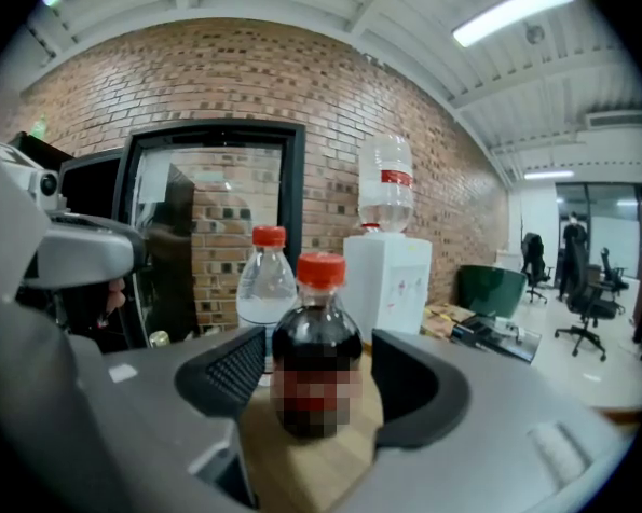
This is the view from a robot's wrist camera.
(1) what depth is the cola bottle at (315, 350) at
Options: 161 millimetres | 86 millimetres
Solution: 86 millimetres
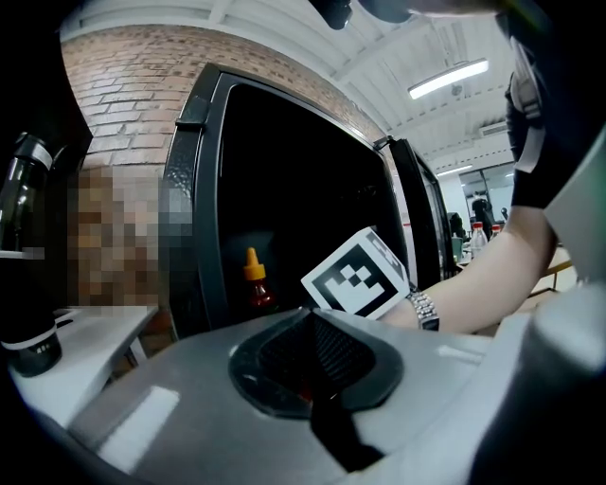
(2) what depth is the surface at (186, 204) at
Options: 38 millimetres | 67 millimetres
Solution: 67 millimetres
